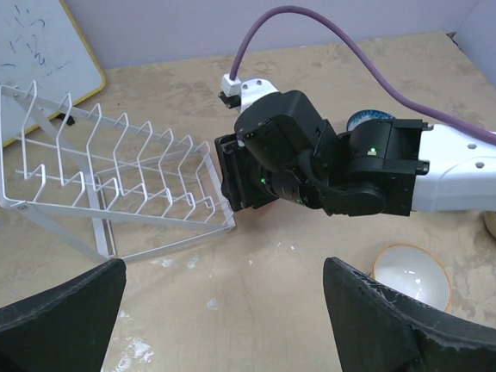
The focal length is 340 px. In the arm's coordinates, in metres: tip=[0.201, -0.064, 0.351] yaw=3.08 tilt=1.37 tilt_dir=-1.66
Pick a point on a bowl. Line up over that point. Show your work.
Bowl: pixel (405, 267)
Where the gripper would land: (209, 359)
Offset right in the picture ≈ 0.286 m
Offset up in the picture ≈ 0.124 m
Picture right, in the arm's axes = (cos(yaw), sin(yaw)) = (cos(3.08), sin(3.08)) = (-0.998, 0.062)
Picture up, in the arm's axes = (-sin(yaw), cos(yaw)) = (-0.062, -0.998)
Move = offset right × picture right + offset up × picture up = 0.286 × (-0.998, 0.062) + 0.124 × (-0.062, -0.998) = (-0.293, -0.106) m
New position = tip + move = (0.201, -0.064) + (-0.293, -0.106) = (-0.092, -0.170) m
Length of the move = √((-0.293)² + (-0.106)²) = 0.312 m
Lined up to begin with (within 0.02 m)? 0.312 ≥ 0.02, so no
